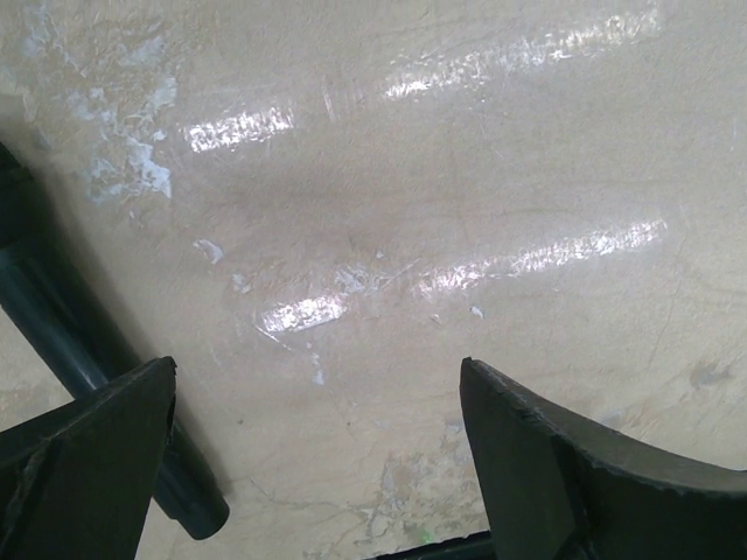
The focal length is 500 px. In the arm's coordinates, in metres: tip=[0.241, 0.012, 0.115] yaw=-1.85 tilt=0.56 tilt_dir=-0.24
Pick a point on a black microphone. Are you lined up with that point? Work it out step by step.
Black microphone: pixel (16, 250)
Going straight down, the gripper lands at: (329, 273)
Offset right in the image ~ -0.131 m
Offset up in the image ~ 0.019 m
Image right, in the arm's axes = (cos(yaw), sin(yaw)) = (cos(-1.85), sin(-1.85)) = (-0.276, -0.961)
Image up, in the arm's axes = (-sin(yaw), cos(yaw)) = (0.961, -0.276)
Move = offset right * image right + offset up * image up = -0.131 * (-0.276, -0.961) + 0.019 * (0.961, -0.276) = (0.054, 0.121) m
New position = tip + move = (0.241, 0.012) + (0.054, 0.121) = (0.295, 0.133) m
Distance to move = sqrt(0.054**2 + 0.121**2) = 0.133 m
Lined up (within 0.02 m)? 0.133 >= 0.02, so no
